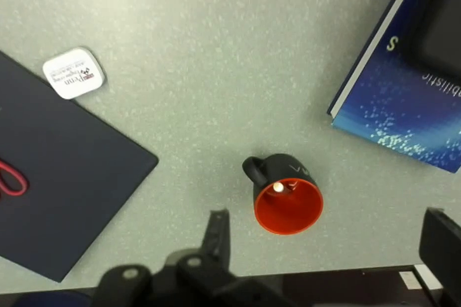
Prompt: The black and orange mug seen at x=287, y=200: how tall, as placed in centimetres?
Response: 9.3

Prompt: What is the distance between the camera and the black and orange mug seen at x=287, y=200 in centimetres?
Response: 52.9

